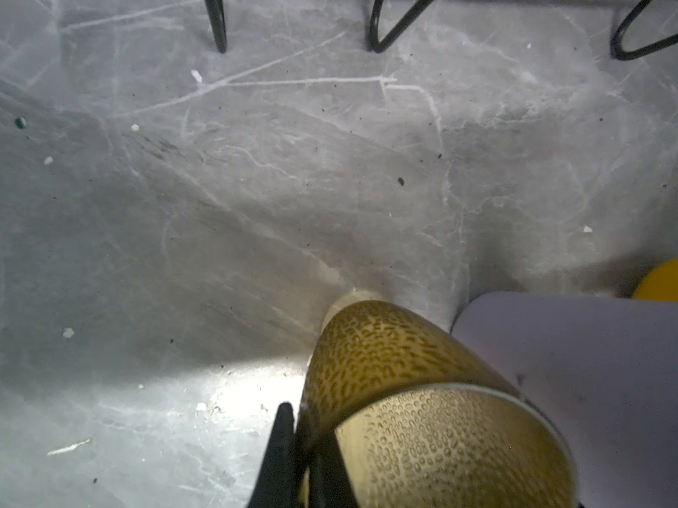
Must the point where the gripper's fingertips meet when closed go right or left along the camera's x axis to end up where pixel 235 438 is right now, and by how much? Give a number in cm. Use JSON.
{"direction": "left", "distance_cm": 4.1}

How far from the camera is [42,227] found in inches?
4.42

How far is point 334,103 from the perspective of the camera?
0.15 m

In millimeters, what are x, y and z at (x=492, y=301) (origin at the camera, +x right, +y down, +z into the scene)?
(78, 23, 158)

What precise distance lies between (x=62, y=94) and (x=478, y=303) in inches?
8.82

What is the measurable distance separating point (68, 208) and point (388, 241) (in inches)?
6.09

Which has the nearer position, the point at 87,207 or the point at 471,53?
the point at 87,207

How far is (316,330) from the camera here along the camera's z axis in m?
0.15

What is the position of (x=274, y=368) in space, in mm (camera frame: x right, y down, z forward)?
(-34, 55, 143)

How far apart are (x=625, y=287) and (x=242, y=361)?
23.6 cm

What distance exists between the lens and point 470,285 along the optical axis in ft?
0.56

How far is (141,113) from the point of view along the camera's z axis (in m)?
0.12

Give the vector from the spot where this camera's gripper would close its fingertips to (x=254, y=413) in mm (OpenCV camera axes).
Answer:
(-32, 25, 49)

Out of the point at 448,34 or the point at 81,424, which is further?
the point at 448,34

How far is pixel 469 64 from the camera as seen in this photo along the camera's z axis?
0.16m

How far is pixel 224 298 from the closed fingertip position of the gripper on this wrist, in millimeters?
69

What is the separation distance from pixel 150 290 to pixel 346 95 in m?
0.13

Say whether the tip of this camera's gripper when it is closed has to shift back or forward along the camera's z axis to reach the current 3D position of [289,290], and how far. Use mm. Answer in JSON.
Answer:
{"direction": "forward", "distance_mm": 51}

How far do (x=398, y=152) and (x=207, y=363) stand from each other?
0.14 m

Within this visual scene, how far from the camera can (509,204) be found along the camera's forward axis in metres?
0.17

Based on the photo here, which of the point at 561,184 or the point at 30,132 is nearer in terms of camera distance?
the point at 30,132

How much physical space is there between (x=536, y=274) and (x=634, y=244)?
7.1 centimetres

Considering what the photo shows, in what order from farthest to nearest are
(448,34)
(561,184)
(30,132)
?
(561,184)
(448,34)
(30,132)

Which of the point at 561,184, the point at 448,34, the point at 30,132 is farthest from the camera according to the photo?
the point at 561,184

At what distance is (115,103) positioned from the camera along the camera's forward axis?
118mm

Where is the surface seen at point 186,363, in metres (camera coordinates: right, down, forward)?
(-0.076, 0.051, 0.131)

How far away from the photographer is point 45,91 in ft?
0.36
